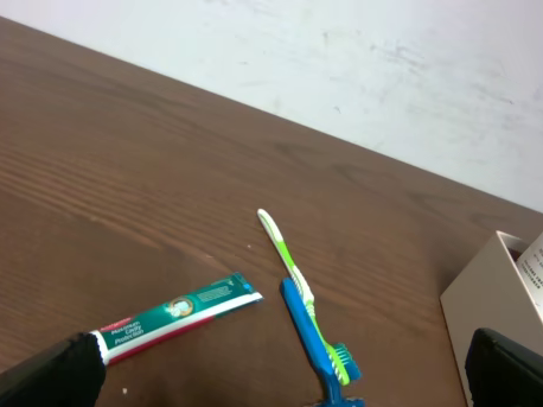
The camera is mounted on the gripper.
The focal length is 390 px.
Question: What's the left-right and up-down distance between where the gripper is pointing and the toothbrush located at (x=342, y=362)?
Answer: 4.7 cm right, 14.3 cm down

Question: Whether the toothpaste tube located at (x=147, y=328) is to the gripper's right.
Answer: no

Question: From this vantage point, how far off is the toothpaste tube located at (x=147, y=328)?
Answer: 23.9 cm

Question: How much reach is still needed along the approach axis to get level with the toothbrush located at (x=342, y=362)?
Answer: 12.9 cm

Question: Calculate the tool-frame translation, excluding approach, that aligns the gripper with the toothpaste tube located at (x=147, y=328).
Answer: 8.0 cm left, 9.7 cm down

